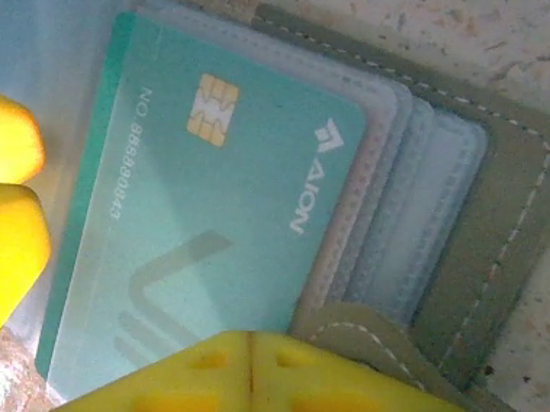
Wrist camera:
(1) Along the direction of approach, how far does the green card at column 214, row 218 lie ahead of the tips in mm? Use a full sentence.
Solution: Only counting the approach direction, the green card at column 214, row 218 is forward of the fingertip plane by 15 mm.
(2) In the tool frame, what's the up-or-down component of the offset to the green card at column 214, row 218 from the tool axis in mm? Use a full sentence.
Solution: In the end effector's frame, the green card at column 214, row 218's up/down displacement from the approach line is 18 mm up.
